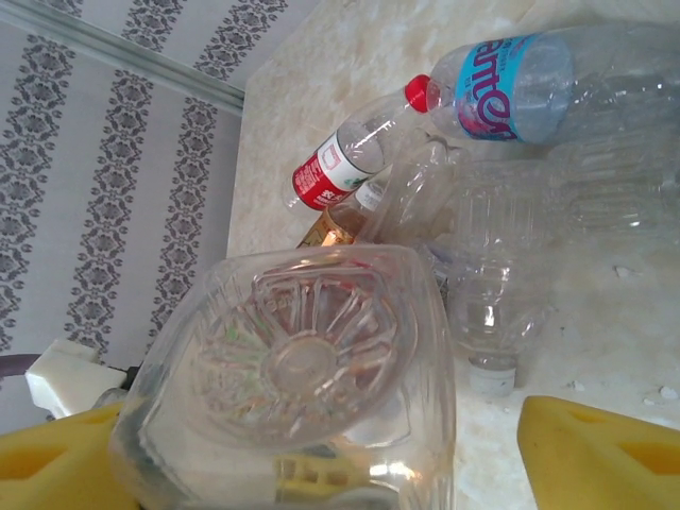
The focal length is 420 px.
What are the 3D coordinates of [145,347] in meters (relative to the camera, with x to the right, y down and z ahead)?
(-0.351, 0.159, 0.748)

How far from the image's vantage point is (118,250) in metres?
0.746

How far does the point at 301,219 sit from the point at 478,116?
13.31 inches

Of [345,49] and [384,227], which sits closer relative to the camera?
[384,227]

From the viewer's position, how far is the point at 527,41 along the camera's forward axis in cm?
26.4

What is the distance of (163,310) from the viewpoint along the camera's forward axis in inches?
30.61

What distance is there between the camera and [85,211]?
72.2 centimetres

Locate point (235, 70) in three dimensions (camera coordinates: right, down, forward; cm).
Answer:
(-21.2, -38.2, 84.0)

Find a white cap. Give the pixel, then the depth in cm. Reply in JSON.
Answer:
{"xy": [492, 378], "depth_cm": 30.4}

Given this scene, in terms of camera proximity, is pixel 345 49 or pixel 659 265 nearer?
pixel 659 265

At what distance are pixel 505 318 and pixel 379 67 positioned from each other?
1.119 ft

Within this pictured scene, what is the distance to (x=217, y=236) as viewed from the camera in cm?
86.0

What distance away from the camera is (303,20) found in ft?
2.296

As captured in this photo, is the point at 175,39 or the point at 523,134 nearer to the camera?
the point at 523,134

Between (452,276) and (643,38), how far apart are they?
0.186 m

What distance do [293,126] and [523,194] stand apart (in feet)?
1.415

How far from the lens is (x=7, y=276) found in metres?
0.644

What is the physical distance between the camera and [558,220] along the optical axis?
0.971ft
